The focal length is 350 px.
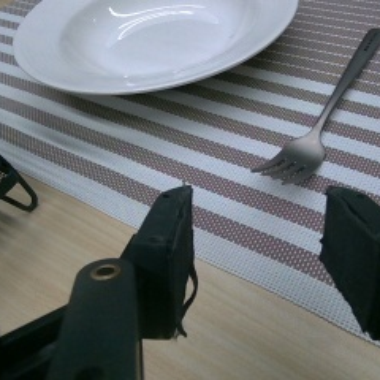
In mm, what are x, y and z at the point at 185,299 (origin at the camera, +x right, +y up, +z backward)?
(-1, -49, -155)

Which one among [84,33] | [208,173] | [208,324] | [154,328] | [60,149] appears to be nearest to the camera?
[154,328]

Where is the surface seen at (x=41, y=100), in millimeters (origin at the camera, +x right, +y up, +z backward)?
(-110, 67, -272)

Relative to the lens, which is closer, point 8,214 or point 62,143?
point 8,214

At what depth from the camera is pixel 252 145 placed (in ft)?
0.67

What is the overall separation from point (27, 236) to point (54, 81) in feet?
0.31

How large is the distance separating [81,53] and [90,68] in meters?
0.03

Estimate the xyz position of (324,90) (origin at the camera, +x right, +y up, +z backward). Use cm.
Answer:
(9.0, 6.6, -22.2)

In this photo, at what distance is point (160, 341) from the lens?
14.6 cm

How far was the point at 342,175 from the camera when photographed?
17.8 cm

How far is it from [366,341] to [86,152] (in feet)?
0.61

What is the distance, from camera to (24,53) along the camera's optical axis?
248mm

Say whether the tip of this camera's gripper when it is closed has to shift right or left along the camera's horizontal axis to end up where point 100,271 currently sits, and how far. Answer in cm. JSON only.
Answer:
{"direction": "left", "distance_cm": 4.0}

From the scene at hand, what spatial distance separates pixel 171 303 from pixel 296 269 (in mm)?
93

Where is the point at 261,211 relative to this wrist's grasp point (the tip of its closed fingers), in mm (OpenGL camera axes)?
(16, -5, -63)

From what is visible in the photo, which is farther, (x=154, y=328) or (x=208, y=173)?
(x=208, y=173)

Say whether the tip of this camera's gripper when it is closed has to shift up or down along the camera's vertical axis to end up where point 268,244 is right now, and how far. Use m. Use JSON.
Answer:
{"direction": "down", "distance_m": 0.020}

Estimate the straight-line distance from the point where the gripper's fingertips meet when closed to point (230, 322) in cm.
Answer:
6.0

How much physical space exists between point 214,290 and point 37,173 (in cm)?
13.7

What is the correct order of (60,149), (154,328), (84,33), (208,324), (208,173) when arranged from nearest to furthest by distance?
(154,328)
(208,324)
(208,173)
(60,149)
(84,33)

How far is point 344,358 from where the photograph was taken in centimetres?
12.7

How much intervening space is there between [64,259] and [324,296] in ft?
0.42

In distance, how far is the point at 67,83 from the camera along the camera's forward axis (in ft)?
0.71

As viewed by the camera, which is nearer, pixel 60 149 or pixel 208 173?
pixel 208 173

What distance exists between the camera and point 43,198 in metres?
0.21

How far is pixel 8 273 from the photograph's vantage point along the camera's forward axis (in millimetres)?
183

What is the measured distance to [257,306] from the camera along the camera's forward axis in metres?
0.15
